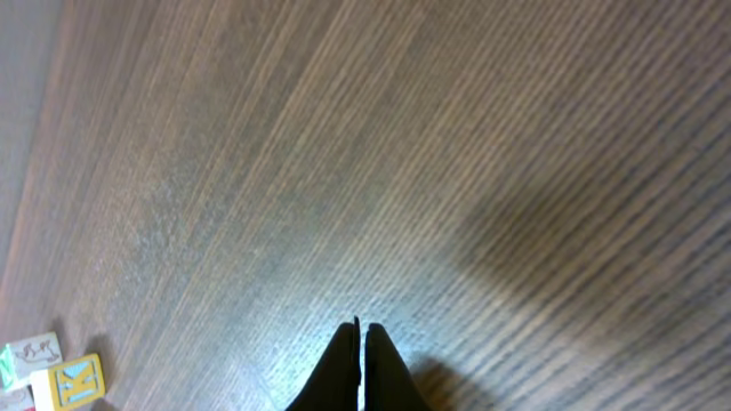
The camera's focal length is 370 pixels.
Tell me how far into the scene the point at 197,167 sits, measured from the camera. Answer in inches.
About 7.6 inches from the camera.

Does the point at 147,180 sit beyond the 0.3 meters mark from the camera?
no

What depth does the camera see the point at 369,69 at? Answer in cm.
Its depth is about 13.6 centimeters.

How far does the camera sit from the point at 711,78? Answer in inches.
Roughly 3.4 inches.

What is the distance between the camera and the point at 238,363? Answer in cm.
17.8 centimeters.

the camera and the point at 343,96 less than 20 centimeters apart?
yes

